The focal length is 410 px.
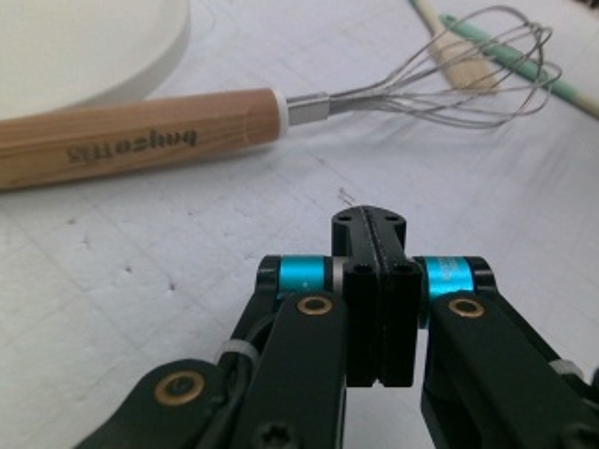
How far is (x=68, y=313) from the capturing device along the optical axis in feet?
0.385

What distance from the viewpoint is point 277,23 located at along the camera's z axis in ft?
0.762

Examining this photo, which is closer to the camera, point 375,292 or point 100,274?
point 375,292

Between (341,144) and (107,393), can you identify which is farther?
(341,144)

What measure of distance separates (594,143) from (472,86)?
81mm

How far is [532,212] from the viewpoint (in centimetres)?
18.2

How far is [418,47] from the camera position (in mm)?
251

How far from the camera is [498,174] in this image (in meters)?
0.193

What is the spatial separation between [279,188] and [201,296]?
54 millimetres

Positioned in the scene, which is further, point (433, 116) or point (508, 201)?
point (433, 116)

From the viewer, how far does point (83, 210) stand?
0.137 m

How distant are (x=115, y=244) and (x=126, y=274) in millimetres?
12

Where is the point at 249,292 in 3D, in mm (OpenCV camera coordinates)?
(-16, 22, 132)

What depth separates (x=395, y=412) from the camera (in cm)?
11.8

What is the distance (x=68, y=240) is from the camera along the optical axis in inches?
5.11

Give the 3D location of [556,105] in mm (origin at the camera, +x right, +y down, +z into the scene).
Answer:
(164, -76, 247)

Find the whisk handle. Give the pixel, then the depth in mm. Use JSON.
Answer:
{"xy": [96, 144], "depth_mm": 135}

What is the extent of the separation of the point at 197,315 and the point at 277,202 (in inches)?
2.06
